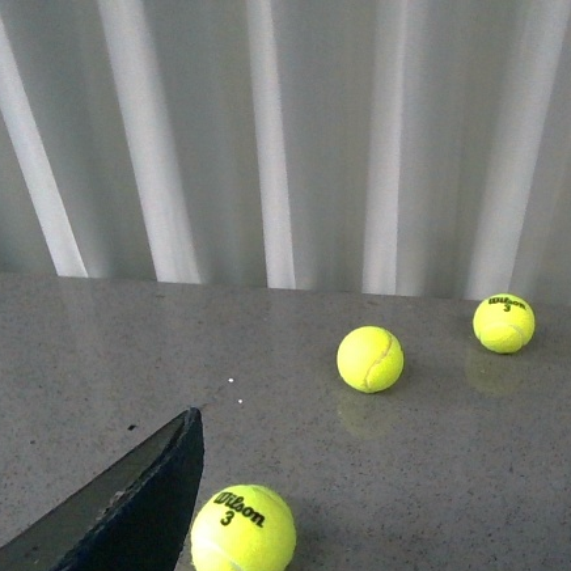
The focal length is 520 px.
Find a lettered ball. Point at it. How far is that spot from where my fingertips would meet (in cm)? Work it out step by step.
Where the fingertips would meet: at (410, 432), depth ≈ 10.2 cm
Lettered ball: at (503, 320), depth ≈ 58.1 cm
Forward = object depth - fingertip depth = 58.1 - 10.2 = 47.9 cm
Right of the fingertips ≈ 14.5 cm
Down from the fingertips ≈ -2.4 cm
Distance = sqrt(forward^2 + right^2 + down^2) = sqrt(47.9^2 + 14.5^2 + (-2.4)^2) = 50.1 cm
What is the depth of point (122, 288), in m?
0.705
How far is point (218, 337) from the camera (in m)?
0.613
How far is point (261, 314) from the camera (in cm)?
66.1
